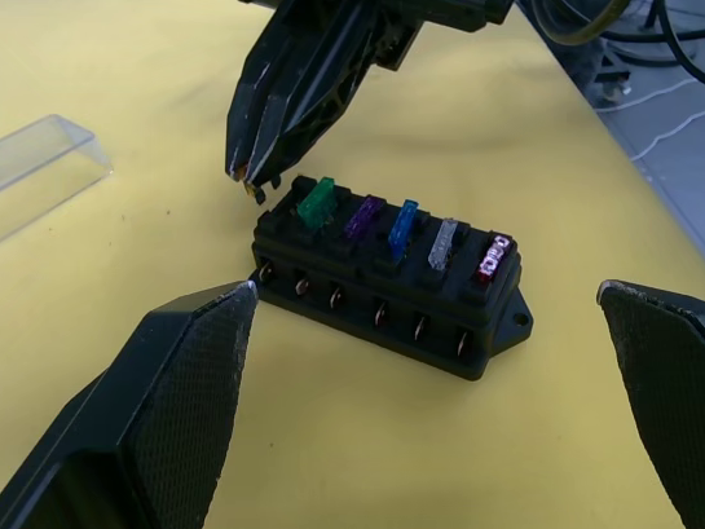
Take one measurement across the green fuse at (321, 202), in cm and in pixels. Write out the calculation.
Actual span ≈ 1.6 cm
Edges: (304, 223), (333, 189)
Span in pixels = √((333 - 304)² + (223 - 189)²) = 45 px
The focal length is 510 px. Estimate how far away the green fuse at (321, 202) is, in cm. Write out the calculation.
Depth = focal length · actual span / span in pixels = 510 · 1.6 / 45 = 18.1 cm
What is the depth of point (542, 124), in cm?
27.8
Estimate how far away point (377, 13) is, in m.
0.17
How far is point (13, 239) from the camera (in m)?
0.22
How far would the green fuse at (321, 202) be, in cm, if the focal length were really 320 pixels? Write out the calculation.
Depth = focal length · actual span / span in pixels = 320 · 1.6 / 45 = 11.4 cm
